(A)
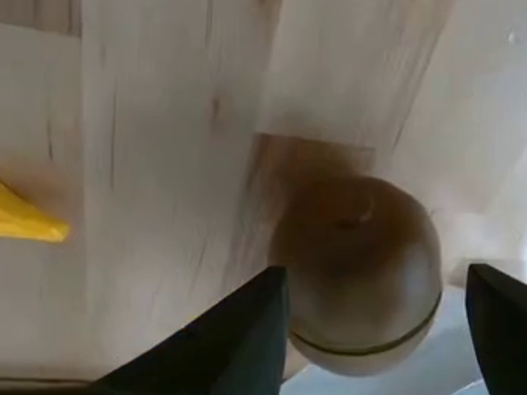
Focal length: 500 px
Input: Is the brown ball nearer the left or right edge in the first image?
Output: right
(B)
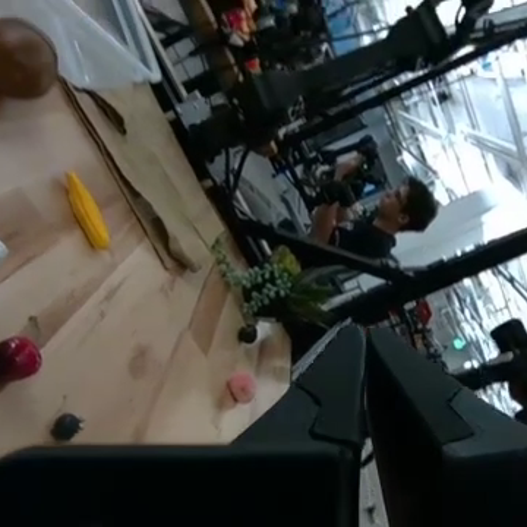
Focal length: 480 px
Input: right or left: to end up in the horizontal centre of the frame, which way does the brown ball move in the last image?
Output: right
